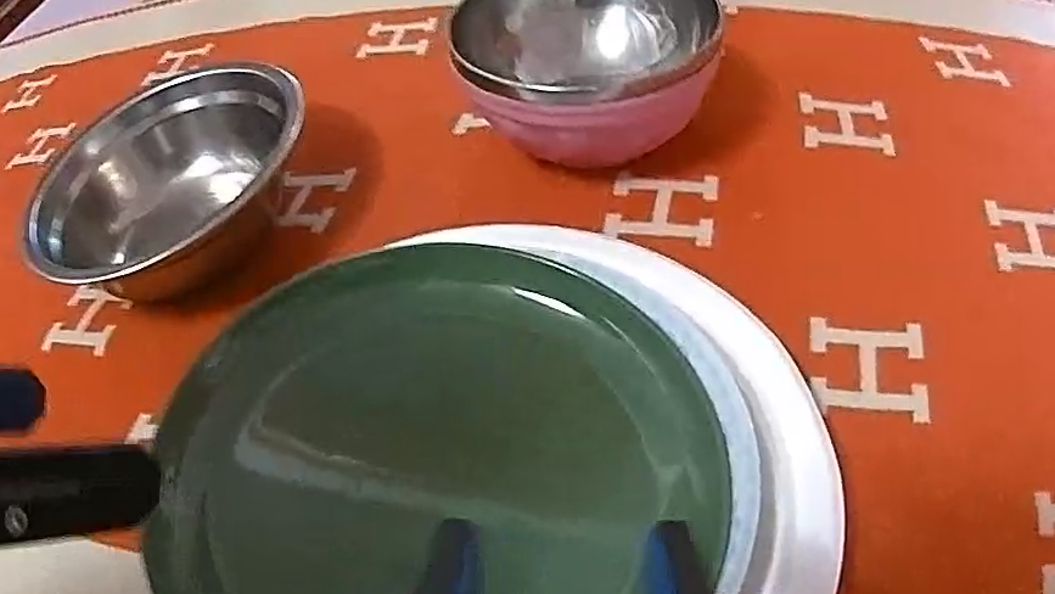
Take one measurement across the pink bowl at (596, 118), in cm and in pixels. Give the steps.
True size ≈ 8.7 cm
Edge pixels: (492, 125), (701, 101)
Size in pixels = √((701 − 492)² + (125 − 101)²) = 210 px
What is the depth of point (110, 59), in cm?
48.2
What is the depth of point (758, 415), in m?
0.228
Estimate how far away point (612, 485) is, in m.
0.211
